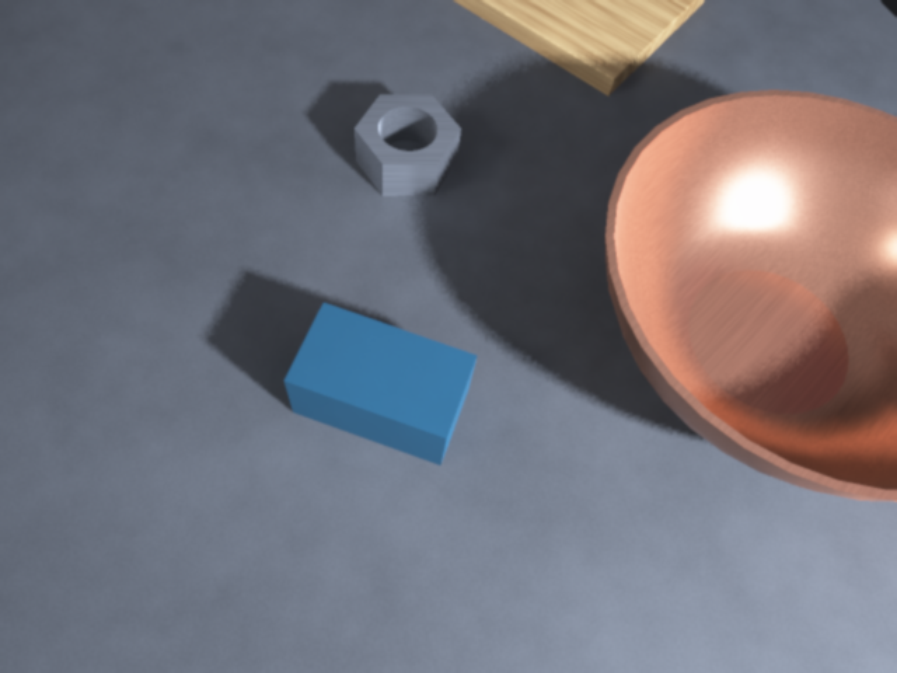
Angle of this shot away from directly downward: 28°
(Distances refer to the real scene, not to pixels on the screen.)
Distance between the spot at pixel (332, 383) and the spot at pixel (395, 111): 13 cm
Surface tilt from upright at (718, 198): 43°
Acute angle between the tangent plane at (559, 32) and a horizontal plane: 0°
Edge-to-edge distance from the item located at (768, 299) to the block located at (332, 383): 5 cm
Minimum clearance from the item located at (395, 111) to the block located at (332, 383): 7 cm
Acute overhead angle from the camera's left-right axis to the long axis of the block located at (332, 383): 19°
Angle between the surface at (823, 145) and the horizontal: 66°
